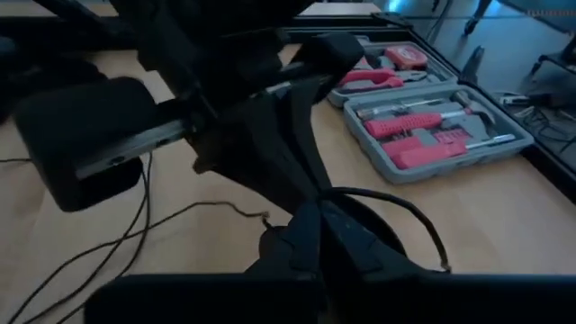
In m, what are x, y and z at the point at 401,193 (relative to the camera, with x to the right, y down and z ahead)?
(0.114, 0.030, 0.299)

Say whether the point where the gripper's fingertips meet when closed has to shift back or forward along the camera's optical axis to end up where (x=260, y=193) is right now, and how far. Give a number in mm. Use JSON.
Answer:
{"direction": "forward", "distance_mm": 49}

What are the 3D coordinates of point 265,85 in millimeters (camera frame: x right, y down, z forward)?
(-13, -40, 149)

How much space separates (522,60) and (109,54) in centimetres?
290.6

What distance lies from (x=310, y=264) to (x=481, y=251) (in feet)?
0.88

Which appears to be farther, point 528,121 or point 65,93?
point 528,121

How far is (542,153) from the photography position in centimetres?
33.9

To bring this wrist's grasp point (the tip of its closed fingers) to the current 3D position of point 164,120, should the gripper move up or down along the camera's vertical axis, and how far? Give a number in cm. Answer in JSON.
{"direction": "up", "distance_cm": 3.8}

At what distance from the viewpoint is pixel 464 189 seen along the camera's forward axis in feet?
1.02

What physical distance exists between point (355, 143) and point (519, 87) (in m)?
2.31

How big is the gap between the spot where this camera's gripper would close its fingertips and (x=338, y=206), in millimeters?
35

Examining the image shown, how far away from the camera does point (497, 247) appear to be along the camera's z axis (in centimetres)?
26.6

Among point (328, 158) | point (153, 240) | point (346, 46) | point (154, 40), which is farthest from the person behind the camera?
point (328, 158)

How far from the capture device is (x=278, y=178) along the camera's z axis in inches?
5.72

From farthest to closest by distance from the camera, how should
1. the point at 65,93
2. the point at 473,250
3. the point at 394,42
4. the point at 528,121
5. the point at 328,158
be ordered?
the point at 528,121, the point at 394,42, the point at 328,158, the point at 473,250, the point at 65,93

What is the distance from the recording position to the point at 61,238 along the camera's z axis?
0.770ft

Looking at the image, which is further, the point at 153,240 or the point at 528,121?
the point at 528,121

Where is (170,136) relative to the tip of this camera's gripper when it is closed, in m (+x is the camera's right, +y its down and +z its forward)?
(-0.064, -0.031, 0.021)

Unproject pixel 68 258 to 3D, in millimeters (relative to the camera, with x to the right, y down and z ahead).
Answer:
(-172, 74, 224)

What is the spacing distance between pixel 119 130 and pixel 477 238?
11.83 inches

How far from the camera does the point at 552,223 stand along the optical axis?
0.29 m

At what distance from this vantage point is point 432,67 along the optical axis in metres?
0.45

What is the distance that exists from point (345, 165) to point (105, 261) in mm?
235

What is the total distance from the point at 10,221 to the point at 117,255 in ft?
0.32

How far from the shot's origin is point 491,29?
107.01 inches

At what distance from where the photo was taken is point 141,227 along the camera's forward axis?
24.8 centimetres
